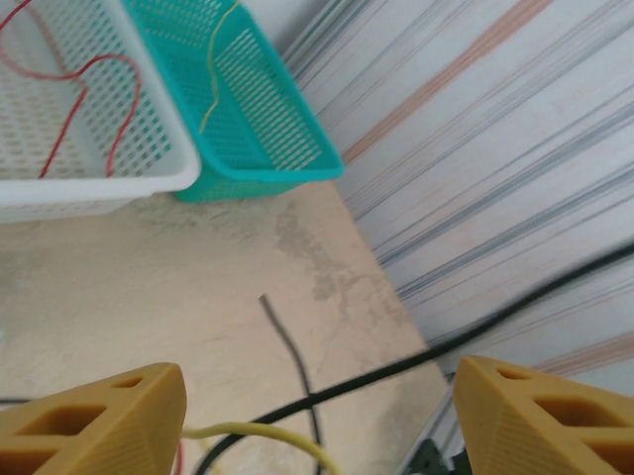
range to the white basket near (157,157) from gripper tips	324mm
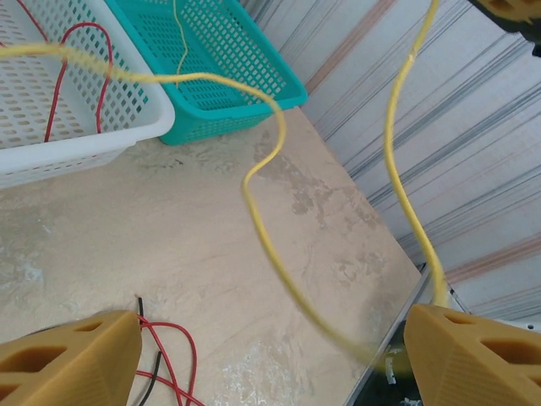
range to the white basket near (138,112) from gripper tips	324mm
